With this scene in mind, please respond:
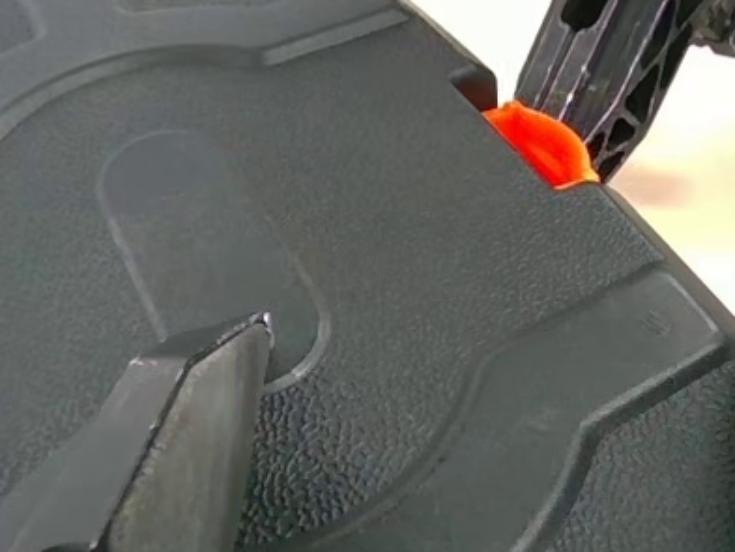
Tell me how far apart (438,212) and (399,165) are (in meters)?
0.014

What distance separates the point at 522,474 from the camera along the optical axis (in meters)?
0.097

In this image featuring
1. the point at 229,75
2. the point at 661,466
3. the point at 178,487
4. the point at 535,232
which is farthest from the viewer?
the point at 229,75

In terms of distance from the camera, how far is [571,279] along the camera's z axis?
0.377 ft

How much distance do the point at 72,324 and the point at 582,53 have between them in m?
0.115

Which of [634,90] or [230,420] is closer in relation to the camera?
[230,420]

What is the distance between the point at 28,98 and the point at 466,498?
0.118 m

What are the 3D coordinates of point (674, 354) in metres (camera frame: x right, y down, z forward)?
(0.046, 0.012, 0.105)

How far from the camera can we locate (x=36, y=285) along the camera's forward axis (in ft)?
0.408

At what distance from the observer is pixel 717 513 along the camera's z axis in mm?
91

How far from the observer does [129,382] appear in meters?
0.079

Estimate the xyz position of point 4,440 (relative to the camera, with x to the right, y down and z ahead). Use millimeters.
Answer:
(-50, 23, 107)

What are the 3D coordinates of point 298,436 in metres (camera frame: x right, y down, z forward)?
(-0.010, 0.023, 0.104)

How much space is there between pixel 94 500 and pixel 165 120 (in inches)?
3.88

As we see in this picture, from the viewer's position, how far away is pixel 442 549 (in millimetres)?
93

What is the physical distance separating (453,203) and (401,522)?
56mm

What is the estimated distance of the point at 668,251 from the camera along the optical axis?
11.7 centimetres

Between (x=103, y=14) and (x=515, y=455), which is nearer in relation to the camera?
(x=515, y=455)

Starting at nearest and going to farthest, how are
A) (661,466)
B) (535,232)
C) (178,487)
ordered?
(178,487) < (661,466) < (535,232)

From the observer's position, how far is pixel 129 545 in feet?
0.207

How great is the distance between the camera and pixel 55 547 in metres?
0.060

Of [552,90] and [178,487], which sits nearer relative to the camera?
[178,487]

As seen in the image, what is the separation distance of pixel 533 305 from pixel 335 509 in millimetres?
43
